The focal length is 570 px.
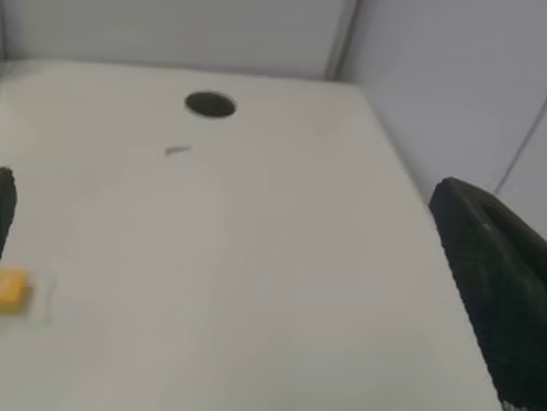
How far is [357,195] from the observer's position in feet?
1.879

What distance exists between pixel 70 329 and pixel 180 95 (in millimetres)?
354

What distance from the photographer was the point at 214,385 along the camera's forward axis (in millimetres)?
372

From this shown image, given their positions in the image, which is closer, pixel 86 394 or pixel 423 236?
pixel 86 394

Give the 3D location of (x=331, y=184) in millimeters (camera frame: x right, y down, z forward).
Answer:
(54, -20, 577)

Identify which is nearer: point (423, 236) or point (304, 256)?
point (304, 256)

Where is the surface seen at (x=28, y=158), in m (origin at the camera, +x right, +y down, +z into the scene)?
(-0.232, -0.045, 0.512)

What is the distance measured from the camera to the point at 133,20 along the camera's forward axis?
65.6cm

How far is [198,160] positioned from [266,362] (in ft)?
0.787

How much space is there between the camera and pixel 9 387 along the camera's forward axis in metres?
0.334

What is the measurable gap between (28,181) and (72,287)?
13.7 cm

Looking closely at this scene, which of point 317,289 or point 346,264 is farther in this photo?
point 346,264

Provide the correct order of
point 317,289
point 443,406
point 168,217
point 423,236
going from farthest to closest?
point 423,236 > point 168,217 > point 317,289 > point 443,406

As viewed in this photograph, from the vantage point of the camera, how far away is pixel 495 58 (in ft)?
1.716

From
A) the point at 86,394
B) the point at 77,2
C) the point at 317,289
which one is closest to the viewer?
the point at 86,394

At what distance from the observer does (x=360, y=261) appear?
0.498 m

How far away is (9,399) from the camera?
0.328 metres

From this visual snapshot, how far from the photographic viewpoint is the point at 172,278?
0.436 m

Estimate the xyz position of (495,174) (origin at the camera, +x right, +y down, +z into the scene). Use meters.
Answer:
(0.185, -0.026, 0.519)

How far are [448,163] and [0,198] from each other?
521 millimetres

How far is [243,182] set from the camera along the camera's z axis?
55.1 centimetres

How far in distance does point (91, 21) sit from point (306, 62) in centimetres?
27.2

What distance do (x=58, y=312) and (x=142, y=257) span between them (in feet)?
0.275
